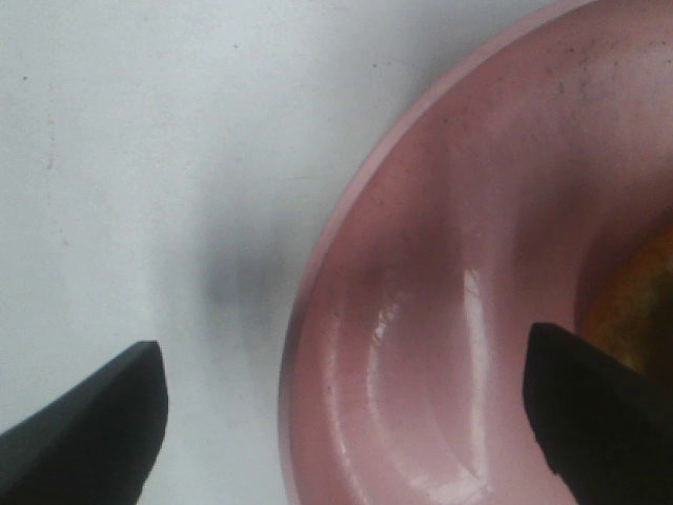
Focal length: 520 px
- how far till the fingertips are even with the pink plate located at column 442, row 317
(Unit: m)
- 0.027 m
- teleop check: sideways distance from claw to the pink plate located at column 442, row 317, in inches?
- right 1.2 in
